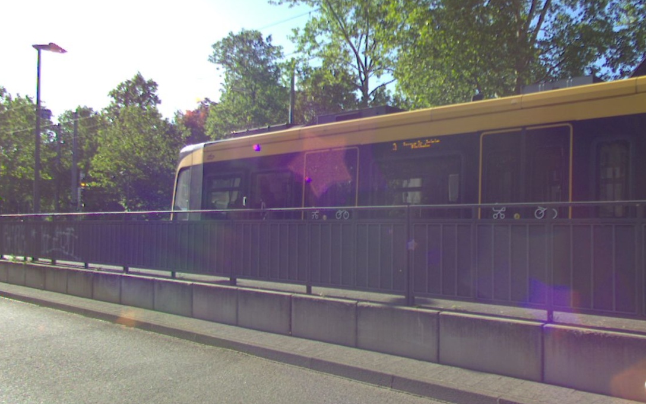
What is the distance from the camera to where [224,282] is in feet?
25.2

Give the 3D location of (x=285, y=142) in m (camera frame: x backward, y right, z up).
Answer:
(-12.67, -0.77, 1.22)

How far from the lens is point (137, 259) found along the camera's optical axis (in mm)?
9393

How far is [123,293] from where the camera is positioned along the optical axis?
30.7 feet

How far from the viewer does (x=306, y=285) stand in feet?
23.3

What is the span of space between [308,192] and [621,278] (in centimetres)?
904

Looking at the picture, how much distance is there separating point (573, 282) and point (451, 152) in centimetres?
526

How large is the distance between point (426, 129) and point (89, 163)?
52.9m

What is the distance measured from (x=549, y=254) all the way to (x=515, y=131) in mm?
4595

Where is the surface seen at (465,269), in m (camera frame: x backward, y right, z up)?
(-5.23, 1.28, -0.59)

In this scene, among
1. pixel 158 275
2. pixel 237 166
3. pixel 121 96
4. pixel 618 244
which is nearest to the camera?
pixel 618 244

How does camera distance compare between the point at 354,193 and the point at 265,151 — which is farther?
the point at 265,151

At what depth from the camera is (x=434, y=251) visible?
5475mm

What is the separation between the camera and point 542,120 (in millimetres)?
8667

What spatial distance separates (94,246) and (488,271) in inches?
293

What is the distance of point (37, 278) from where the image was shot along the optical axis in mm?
11687

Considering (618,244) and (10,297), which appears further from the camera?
(10,297)

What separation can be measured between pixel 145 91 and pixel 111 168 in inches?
927

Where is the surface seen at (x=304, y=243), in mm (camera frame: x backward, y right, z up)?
(-6703, -198, -455)

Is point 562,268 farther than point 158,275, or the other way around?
point 158,275

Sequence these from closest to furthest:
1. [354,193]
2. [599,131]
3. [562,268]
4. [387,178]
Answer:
[562,268], [599,131], [354,193], [387,178]

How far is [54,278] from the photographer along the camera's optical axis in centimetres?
1111

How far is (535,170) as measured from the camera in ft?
34.4
